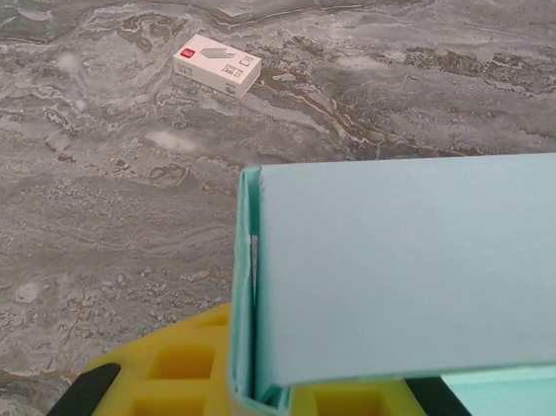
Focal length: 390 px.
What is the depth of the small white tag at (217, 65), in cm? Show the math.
Physical size ~ 5.7 cm
Edge pixels: (178, 50), (254, 80)
Size in pixels = sqrt((254 - 178)**2 + (80 - 50)**2) = 82 px
Depth = focal length * physical size / size in pixels = 390 * 5.7 / 82 = 27.1 cm
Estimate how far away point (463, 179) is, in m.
0.066
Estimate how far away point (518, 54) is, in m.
0.311
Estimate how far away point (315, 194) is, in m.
0.065
